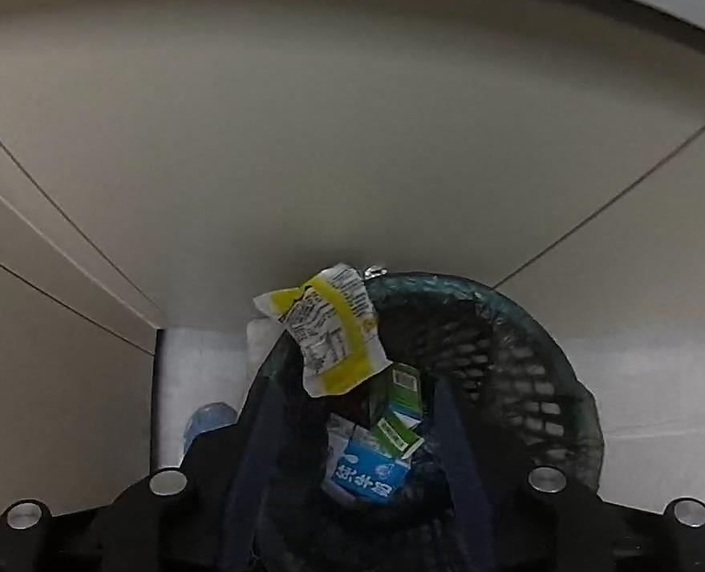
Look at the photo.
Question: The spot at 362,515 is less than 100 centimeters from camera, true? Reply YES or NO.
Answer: YES

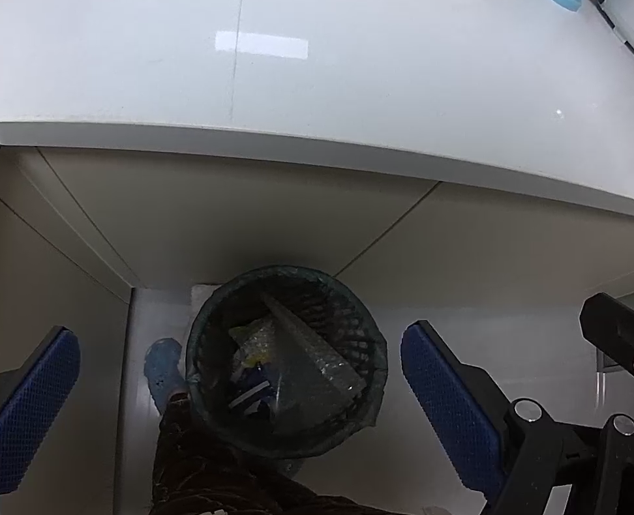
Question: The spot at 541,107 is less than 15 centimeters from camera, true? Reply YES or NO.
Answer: NO

